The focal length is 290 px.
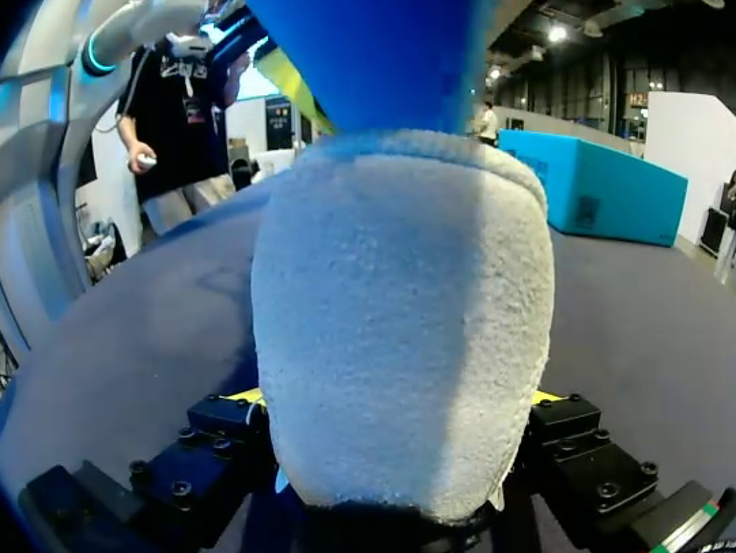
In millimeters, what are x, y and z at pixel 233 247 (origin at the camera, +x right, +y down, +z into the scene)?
(-169, -36, 330)

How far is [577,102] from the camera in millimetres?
4322

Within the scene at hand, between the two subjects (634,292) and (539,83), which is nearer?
(634,292)

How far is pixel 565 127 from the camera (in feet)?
14.77

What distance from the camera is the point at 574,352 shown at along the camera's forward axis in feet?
0.50

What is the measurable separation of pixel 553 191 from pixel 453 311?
0.43 meters

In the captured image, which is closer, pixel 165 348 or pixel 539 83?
pixel 165 348

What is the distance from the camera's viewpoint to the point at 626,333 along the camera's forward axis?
0.16 m

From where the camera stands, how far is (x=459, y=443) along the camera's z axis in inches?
1.91

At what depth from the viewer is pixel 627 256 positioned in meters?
0.27

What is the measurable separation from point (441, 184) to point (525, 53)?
7865mm

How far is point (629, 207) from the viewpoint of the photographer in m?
0.29

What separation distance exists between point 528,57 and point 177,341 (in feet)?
25.92

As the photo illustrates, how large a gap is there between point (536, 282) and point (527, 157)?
521 millimetres

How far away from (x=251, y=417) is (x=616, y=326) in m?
0.25

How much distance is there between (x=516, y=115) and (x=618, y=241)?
6578 mm

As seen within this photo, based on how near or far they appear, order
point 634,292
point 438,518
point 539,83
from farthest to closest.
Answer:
point 539,83, point 634,292, point 438,518

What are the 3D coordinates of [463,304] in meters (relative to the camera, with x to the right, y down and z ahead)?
(0.016, 0.005, 0.047)

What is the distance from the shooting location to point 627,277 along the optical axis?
0.750ft

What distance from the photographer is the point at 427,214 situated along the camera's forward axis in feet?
0.15

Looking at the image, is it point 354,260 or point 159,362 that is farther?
point 159,362

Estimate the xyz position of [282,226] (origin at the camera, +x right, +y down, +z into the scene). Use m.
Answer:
(-0.016, -0.009, 0.052)

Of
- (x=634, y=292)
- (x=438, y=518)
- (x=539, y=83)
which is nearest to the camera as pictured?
(x=438, y=518)
